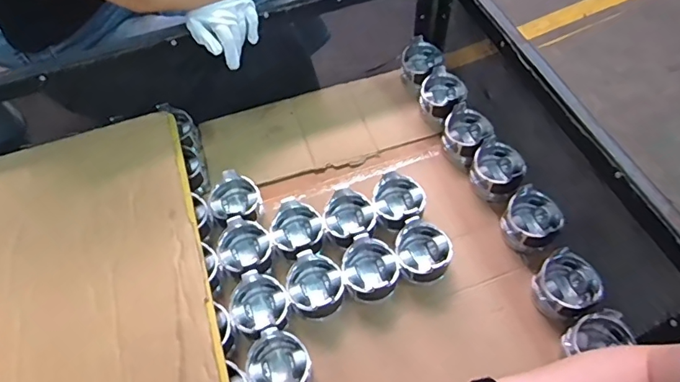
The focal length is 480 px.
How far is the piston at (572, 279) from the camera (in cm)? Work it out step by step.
Opposite edges: (541, 312), (589, 263)
Actual size ≈ 10.3 cm
Size in the image = √((589 - 541)² + (312 - 263)²) = 69 px
Depth = focal length · actual size / size in the image = 480 · 10.3 / 69 = 71.7 cm
